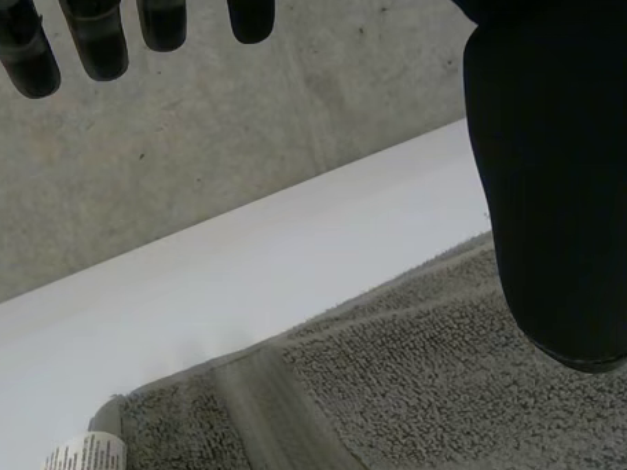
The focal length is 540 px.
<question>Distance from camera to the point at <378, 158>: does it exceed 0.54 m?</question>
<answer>yes</answer>
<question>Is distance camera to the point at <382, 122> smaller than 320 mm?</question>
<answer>no</answer>
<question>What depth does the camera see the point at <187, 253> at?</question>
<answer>57.6 cm</answer>
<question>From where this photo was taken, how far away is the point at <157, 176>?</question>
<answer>63.2 cm</answer>
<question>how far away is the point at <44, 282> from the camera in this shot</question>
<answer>61.0 cm</answer>
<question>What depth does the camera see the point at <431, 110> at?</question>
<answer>74.5 cm</answer>
